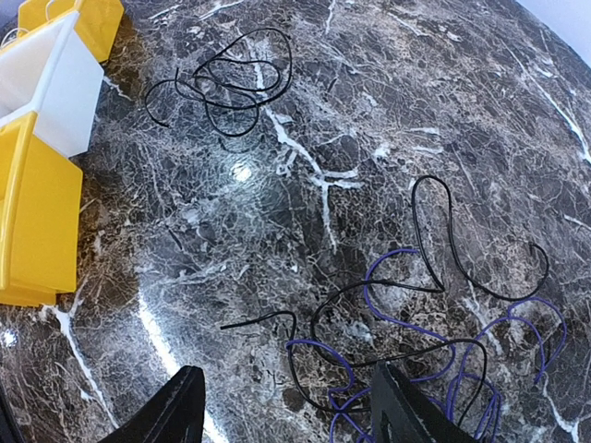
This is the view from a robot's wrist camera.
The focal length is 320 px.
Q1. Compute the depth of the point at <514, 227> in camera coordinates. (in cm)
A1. 18.3

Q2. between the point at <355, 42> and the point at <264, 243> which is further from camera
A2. point at <355, 42>

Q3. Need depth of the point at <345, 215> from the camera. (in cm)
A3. 19.8

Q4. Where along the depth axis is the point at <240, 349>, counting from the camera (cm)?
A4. 17.8

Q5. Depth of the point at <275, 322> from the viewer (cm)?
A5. 18.2

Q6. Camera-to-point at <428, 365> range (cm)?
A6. 16.4

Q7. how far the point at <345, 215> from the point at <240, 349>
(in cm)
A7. 10.5

